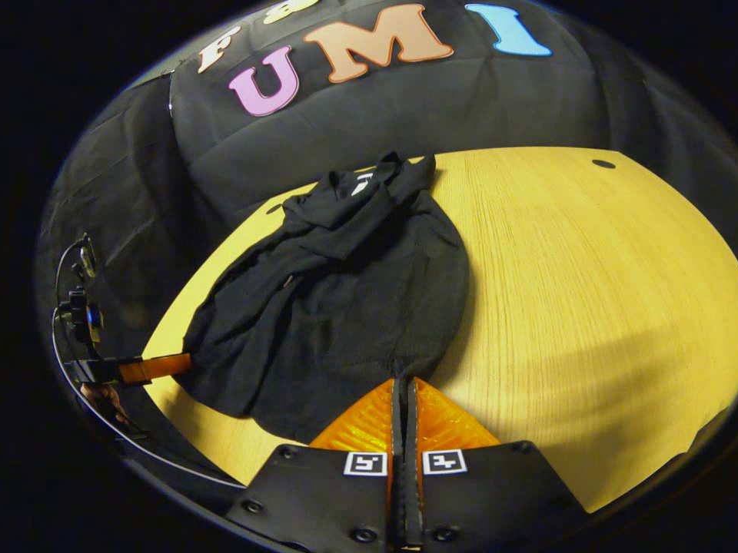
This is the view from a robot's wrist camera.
farther item, the spot at x=288, y=348 vs the spot at x=543, y=339	the spot at x=288, y=348
farther item, the spot at x=399, y=385 vs the spot at x=217, y=170	the spot at x=217, y=170
farther item, the spot at x=338, y=279 vs the spot at x=538, y=340	the spot at x=338, y=279
range to the spot at x=533, y=299	0.179 meters
